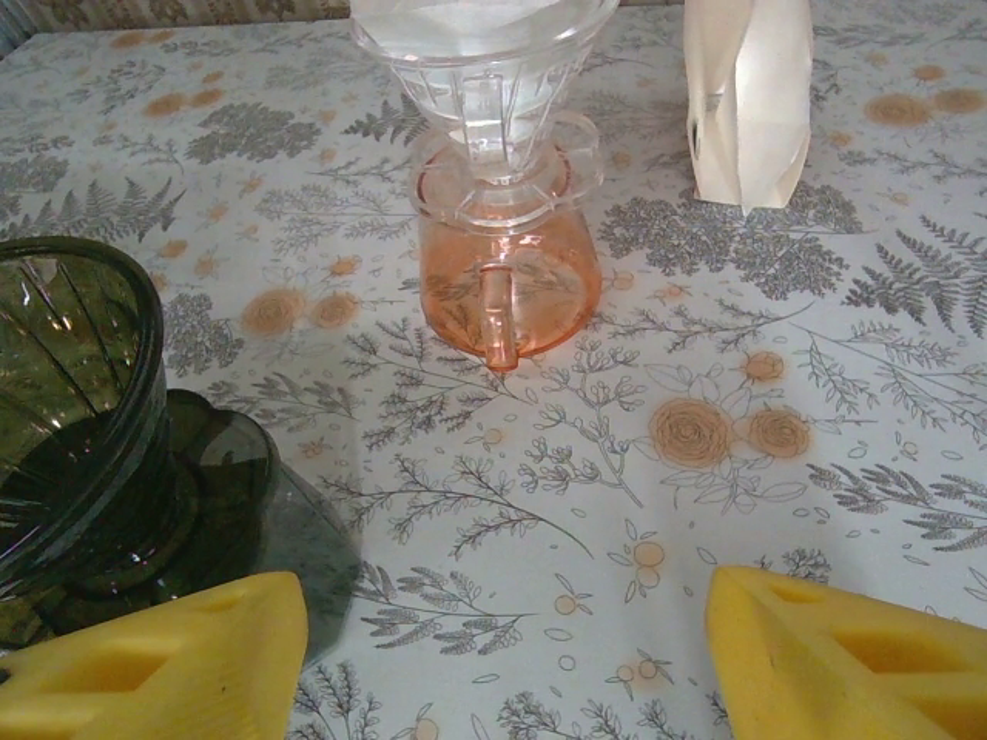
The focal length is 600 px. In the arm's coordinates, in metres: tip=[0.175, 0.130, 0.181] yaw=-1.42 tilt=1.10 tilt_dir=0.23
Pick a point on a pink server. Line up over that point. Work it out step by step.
Pink server: at (497, 262)
Spot straight below the gripper: (571, 732)
Error right in the picture ~ -0.015 m
Error up in the picture ~ 0.181 m
Picture right, in the arm's axes = (cos(yaw), sin(yaw)) = (cos(-1.42), sin(-1.42)) = (0.150, -0.989)
Picture up, in the arm's axes = (-sin(yaw), cos(yaw)) = (0.989, 0.150)
Move = error right * picture right + error up * picture up = -0.015 * (0.150, -0.989) + 0.181 * (0.989, 0.150) = (0.177, 0.042) m
Goal = tip + move = (0.175, 0.130) + (0.177, 0.042) = (0.352, 0.172) m
Length of the move = sqrt(0.177**2 + 0.042**2) = 0.182 m
Lined up before the move (within 0.02 m)? 0.182 >= 0.02, so no
